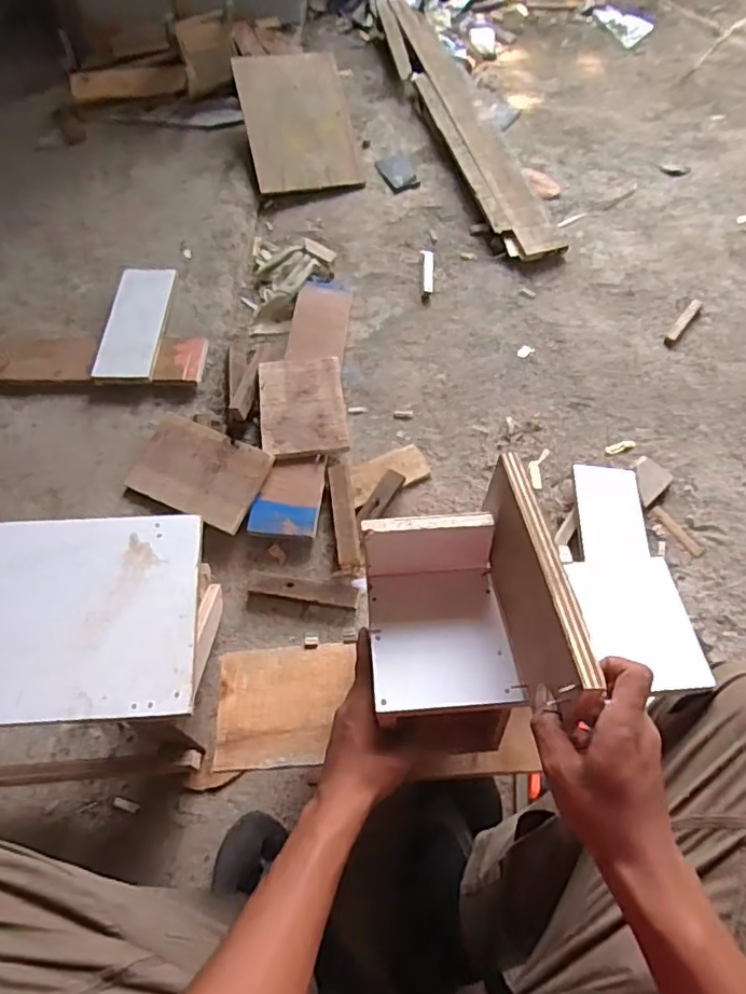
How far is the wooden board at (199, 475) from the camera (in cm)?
99.3
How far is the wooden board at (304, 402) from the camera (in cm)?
106.3
